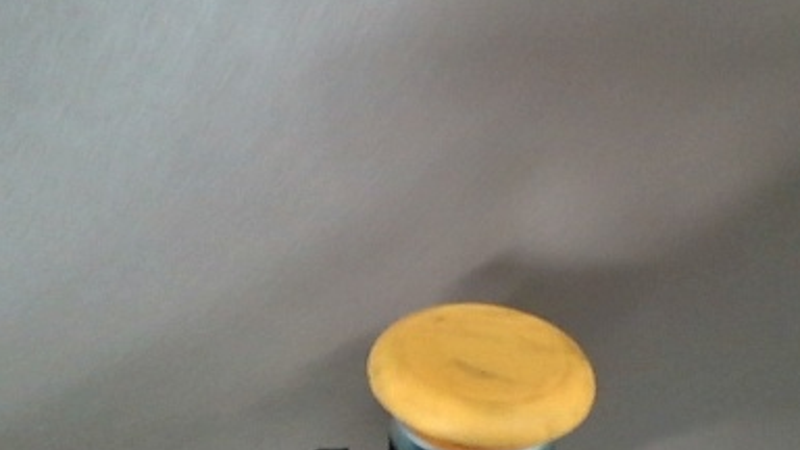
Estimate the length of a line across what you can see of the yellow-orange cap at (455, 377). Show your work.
Actual size ≈ 3.8 cm
Edges: (369, 377), (592, 377)
Size in the image = 592 − 369 = 223 px
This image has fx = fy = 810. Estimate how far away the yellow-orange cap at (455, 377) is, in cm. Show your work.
Depth = focal length × actual size ÷ size in the image = 810 × 3.8 ÷ 223 = 13.8 cm
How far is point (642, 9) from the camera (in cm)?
16.3
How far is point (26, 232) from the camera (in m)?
0.176
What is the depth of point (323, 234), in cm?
17.5
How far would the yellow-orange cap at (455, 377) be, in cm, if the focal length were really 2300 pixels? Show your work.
Depth = focal length × actual size ÷ size in the image = 2300 × 3.8 ÷ 223 = 39.2 cm
